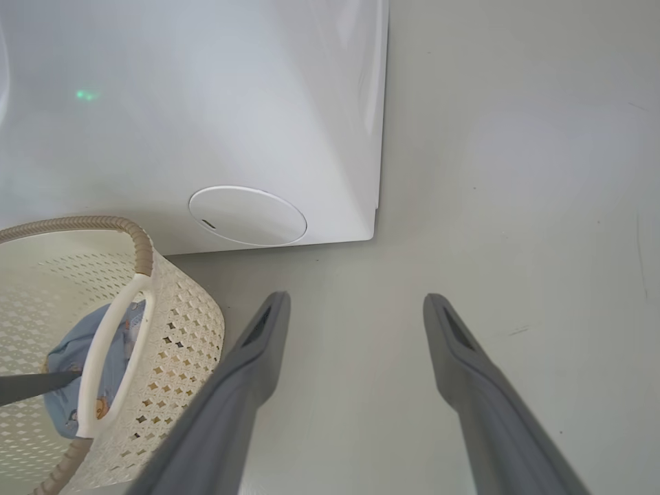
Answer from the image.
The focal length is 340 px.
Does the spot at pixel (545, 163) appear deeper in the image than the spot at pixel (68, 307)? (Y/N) N.
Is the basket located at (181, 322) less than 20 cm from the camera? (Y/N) N.
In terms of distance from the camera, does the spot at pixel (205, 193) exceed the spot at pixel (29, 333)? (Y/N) N.
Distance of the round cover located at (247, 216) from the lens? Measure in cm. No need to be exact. 33 cm.
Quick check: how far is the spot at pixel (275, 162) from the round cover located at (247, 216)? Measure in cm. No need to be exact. 9 cm.
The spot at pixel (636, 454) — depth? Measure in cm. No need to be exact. 22 cm.
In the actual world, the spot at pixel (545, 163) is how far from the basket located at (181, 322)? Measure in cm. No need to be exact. 38 cm.
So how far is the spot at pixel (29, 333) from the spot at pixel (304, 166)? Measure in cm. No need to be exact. 41 cm.
